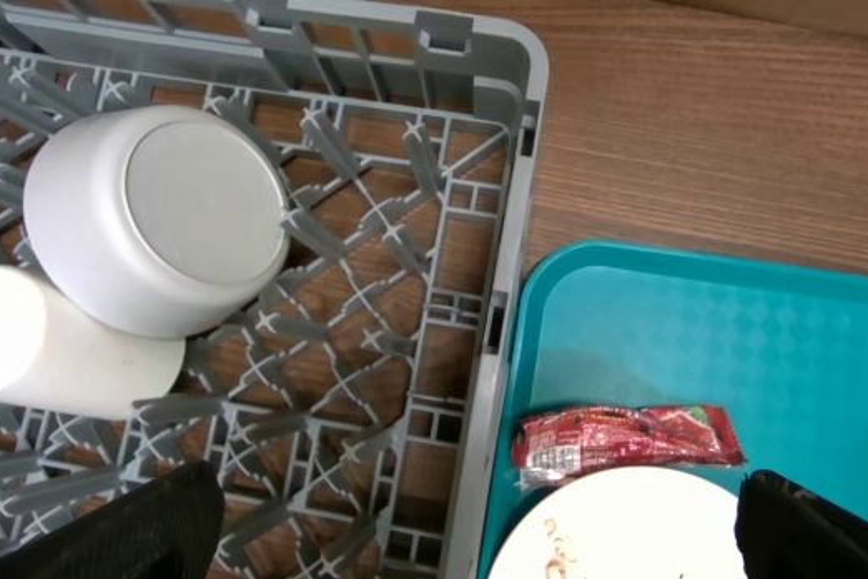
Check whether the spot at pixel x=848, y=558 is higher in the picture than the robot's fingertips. No.
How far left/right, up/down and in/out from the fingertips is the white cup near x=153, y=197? Left: 14 centimeters, up: 1 centimeter, forward: 16 centimeters.
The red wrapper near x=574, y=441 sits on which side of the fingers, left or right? Right.
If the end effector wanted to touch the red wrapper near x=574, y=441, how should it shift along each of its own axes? It's 5 centimeters to the right, 14 centimeters down and 17 centimeters forward.
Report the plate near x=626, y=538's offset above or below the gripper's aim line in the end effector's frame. The TCP, moving up or down in the gripper frame to center on the plate near x=626, y=538, needs to go 19 centimeters down.
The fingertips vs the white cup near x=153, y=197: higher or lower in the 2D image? In the 2D image, the fingertips appear lower than the white cup near x=153, y=197.
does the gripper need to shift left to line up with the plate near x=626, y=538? No.
